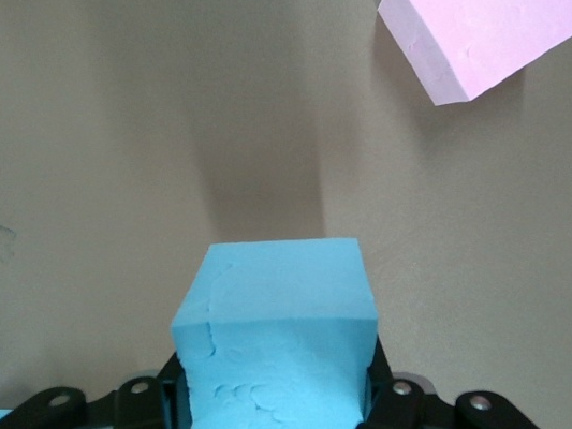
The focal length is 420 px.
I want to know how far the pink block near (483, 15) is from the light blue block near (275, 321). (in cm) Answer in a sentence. The real-world distance between the pink block near (483, 15) and the light blue block near (275, 321) is approximately 14.6cm.
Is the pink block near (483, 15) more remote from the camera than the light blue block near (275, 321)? Yes.
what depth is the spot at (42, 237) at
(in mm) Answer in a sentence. The spot at (42, 237) lies at roughly 273mm from the camera.
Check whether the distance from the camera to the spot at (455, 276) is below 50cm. Yes.
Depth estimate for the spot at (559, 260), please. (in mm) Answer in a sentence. Seen from the camera, the spot at (559, 260) lies at a depth of 241mm.
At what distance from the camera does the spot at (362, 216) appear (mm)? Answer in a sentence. The distance between the lens and the spot at (362, 216) is 249mm.
